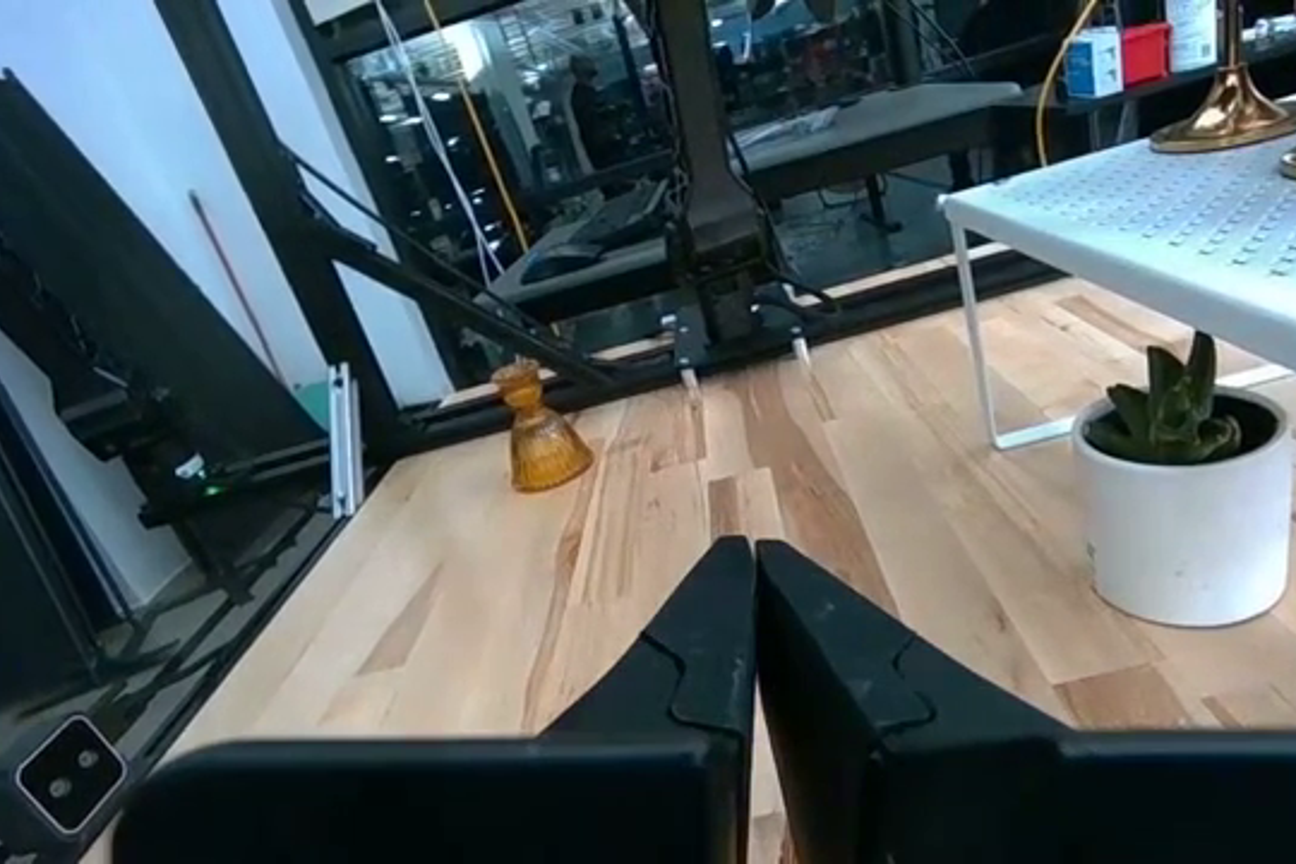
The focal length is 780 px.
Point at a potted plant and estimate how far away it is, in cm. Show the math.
Location: (1184, 445)
Edges: (1170, 355), (1206, 626)
Apparent span = √((1206 - 1170)² + (626 - 355)²) = 273 px
True span ≈ 11.0 cm
Distance = focal length × true span / apparent span = 780 × 11.0 / 273 = 31.4 cm
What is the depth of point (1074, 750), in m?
0.035
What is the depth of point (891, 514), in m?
0.452
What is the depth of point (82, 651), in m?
2.483
